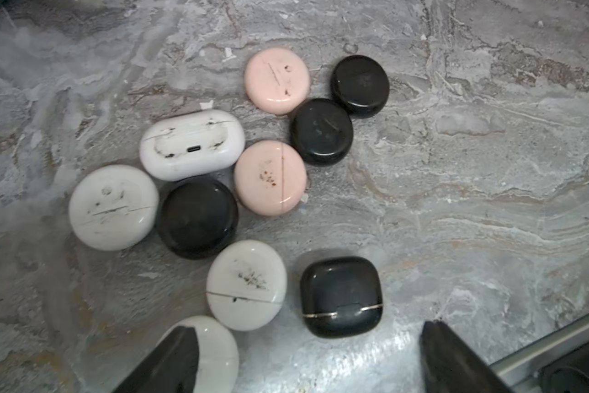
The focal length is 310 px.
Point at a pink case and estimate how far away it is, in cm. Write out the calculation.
Pixel: (269, 169)
Endpoints: (270, 140), (270, 215)
Apparent span = 215 - 140 = 75 px
Actual span ≈ 4.7 cm
Depth = focal length × actual span / apparent span = 310 × 4.7 / 75 = 19.4 cm
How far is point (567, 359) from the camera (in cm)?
21.9
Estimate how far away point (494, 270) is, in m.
0.234
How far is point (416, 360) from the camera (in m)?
0.208
